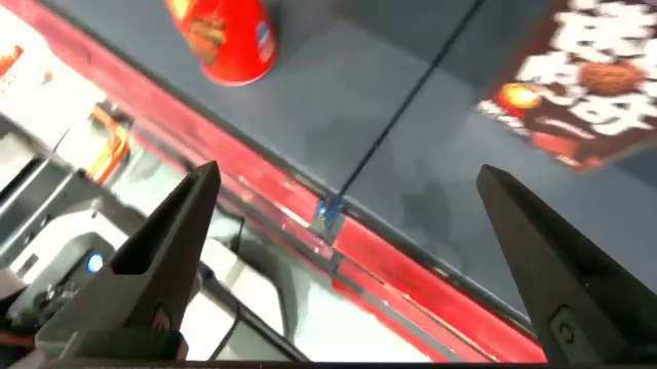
Depth reading at the point at (x=350, y=330)? Roughly is fine. -> 43 in
Now find how far the point at (x=203, y=350) is from the point at (x=295, y=197). Roughly is fine. -> 8 in
Assess if the point at (x=203, y=350) is at a larger distance from the camera than the point at (x=349, y=187). -> Yes
Could you tell me how far apart the point at (x=248, y=84) and the point at (x=401, y=179) really are? Roughly is fine. -> 6 in
does the point at (x=401, y=179) sit further than 4 in away from the lens -> Yes
How far does the point at (x=366, y=166) lie from the point of view of this shot? Roughly is fine. -> 10 in
